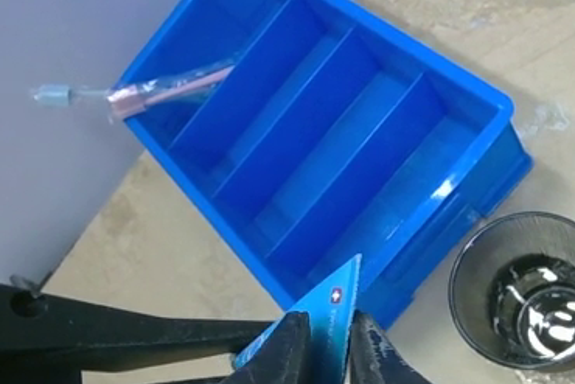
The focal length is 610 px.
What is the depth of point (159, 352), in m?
0.189
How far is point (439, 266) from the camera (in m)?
0.459
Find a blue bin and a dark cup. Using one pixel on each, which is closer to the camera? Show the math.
Blue bin: pixel (370, 179), depth ~ 47.9 cm
Dark cup: pixel (532, 280), depth ~ 37.3 cm
Depths: 37.3 < 47.9
Answer: dark cup
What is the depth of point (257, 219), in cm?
54.8
